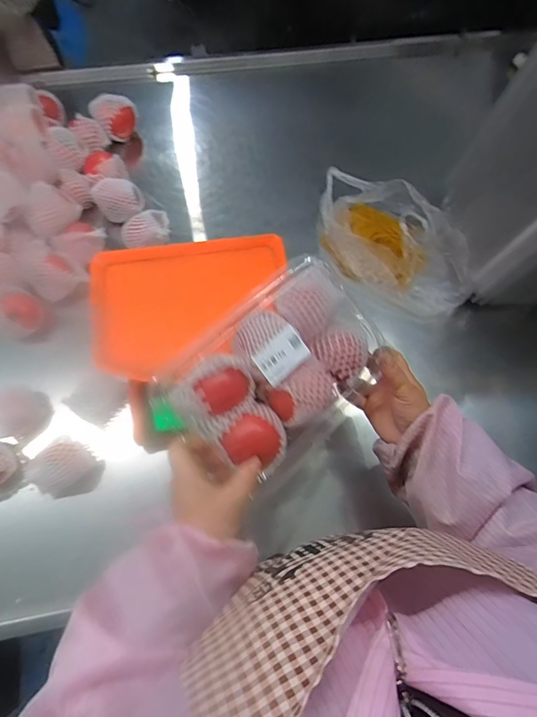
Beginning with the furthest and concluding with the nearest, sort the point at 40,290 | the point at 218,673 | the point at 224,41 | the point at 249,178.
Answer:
the point at 224,41 > the point at 249,178 > the point at 40,290 > the point at 218,673

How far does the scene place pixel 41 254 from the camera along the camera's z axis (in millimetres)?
642

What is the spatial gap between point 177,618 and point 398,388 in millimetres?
312

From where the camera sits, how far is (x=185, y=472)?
0.383 metres

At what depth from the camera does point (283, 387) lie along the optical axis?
0.439 metres

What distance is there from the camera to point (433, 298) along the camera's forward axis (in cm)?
68.7

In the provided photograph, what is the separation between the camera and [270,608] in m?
0.260

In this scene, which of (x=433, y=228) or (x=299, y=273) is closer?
(x=299, y=273)

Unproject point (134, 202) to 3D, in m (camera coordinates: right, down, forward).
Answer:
(-0.242, -0.281, 0.718)

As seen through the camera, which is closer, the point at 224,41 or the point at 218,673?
the point at 218,673

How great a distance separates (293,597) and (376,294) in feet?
1.804

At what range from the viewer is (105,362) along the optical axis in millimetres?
534

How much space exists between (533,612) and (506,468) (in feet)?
0.739

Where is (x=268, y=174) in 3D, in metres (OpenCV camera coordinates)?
(-0.001, -0.368, 0.797)

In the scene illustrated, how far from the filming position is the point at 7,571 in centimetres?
53.9

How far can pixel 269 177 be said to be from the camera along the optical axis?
2.617 feet

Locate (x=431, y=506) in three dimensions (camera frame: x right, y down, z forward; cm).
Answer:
(17.0, 15.5, 41.6)

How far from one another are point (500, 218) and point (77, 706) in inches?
30.99

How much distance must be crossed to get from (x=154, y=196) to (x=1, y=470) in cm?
56.0

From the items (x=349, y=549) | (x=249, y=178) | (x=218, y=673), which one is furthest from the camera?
(x=249, y=178)

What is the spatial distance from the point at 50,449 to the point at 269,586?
1.302 feet

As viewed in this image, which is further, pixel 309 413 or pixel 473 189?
pixel 473 189

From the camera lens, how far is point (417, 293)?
0.696m
